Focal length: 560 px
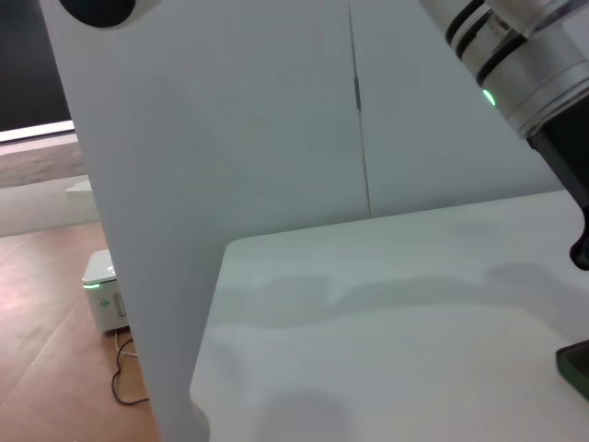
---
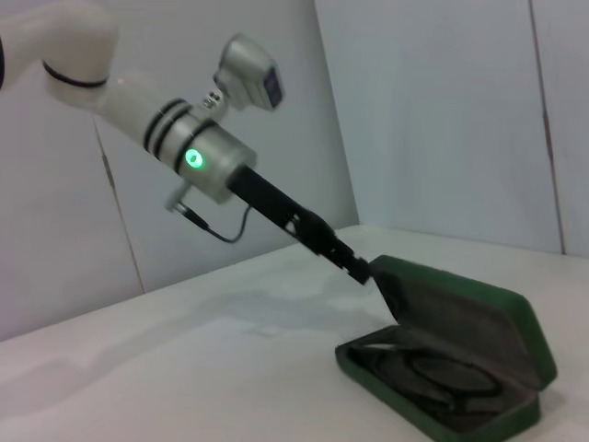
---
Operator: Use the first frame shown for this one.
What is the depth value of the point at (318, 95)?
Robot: approximately 77.7 centimetres
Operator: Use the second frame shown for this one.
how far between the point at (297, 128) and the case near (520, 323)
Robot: approximately 64.1 centimetres
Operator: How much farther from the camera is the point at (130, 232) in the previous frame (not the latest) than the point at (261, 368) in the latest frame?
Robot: 32.4 centimetres
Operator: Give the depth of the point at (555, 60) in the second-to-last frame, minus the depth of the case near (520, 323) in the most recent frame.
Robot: 5.5 centimetres
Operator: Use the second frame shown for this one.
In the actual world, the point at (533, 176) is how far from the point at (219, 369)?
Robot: approximately 39.9 centimetres
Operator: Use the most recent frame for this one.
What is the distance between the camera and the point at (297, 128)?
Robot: approximately 92.2 centimetres
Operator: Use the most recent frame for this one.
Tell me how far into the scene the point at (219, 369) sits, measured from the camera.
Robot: approximately 51.9 centimetres
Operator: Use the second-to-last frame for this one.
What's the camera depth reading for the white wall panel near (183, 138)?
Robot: approximately 78.1 centimetres
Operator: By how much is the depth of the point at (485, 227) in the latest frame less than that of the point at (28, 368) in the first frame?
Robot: 140.7 centimetres
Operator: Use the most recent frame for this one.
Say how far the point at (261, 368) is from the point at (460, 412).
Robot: approximately 20.0 centimetres
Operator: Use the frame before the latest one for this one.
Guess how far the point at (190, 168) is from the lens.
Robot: approximately 79.8 centimetres
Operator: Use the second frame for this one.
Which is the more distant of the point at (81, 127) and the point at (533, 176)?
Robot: the point at (81, 127)
